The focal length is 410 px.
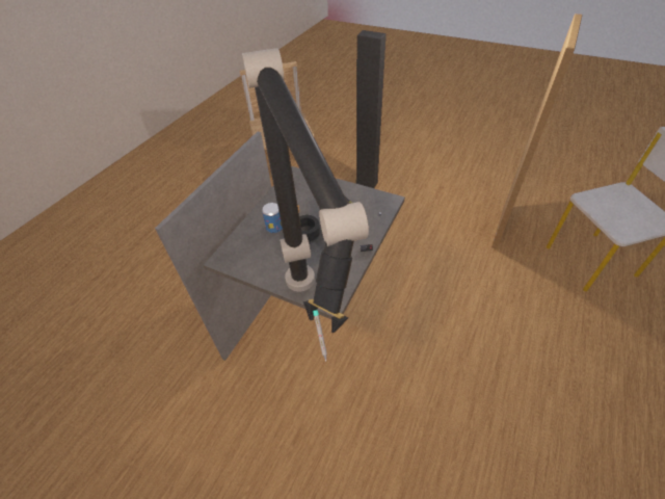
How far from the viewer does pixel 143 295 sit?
2.686 metres

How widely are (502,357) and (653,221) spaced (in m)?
1.152

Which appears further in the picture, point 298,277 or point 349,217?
point 298,277

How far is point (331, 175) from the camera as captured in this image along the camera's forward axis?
3.036 ft

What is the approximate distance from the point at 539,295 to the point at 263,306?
174.3cm

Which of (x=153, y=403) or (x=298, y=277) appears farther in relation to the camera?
(x=153, y=403)

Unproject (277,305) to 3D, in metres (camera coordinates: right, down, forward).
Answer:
(-0.347, 0.354, 2.595)

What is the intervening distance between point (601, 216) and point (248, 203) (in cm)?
200.1

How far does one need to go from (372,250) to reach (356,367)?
94.5cm

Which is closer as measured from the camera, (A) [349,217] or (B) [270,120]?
(A) [349,217]

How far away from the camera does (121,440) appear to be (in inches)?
81.90

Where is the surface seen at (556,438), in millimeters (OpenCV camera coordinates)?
(1101, 927, 2005)

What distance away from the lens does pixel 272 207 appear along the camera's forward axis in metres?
1.662

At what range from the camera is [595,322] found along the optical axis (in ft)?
7.941

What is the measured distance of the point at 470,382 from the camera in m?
2.211

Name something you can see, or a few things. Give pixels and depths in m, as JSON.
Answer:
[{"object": "can", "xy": [271, 217], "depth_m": 1.647}]

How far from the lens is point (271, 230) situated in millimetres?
1701

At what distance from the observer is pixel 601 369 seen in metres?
2.228
